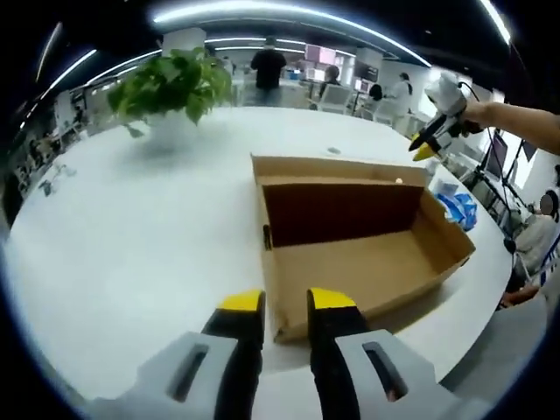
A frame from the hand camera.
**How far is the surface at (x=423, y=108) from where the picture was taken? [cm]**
338.4 centimetres

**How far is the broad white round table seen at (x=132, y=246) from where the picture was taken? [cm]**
20.9 centimetres

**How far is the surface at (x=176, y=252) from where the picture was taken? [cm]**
22.0 centimetres

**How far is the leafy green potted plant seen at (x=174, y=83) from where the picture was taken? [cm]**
28.3 centimetres

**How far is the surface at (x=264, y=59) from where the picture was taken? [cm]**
192.3 centimetres

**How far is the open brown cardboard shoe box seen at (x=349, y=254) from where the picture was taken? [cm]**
25.3 centimetres

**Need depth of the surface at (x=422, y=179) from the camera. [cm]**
27.8 centimetres

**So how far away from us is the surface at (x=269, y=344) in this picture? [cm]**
15.5 centimetres

